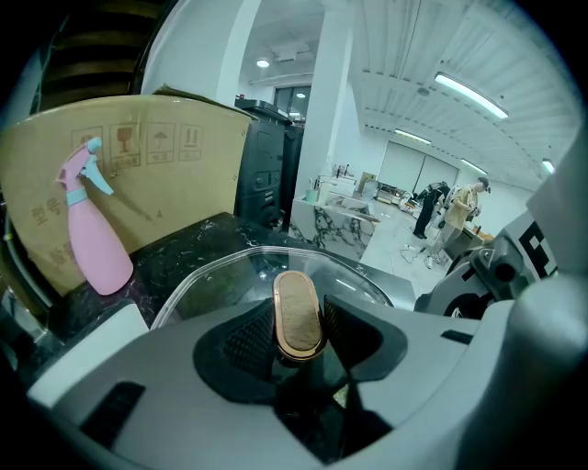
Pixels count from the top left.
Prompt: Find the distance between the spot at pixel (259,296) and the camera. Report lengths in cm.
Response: About 17.6 centimeters.

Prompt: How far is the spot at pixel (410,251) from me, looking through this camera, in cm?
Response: About 199.6 centimeters.

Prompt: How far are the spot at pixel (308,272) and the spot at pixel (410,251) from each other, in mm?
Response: About 2662 millimeters.

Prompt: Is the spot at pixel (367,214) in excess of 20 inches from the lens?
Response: Yes.

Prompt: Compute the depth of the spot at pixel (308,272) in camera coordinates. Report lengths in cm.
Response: About 22.8 centimeters.

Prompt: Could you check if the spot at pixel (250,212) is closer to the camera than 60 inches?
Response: Yes.

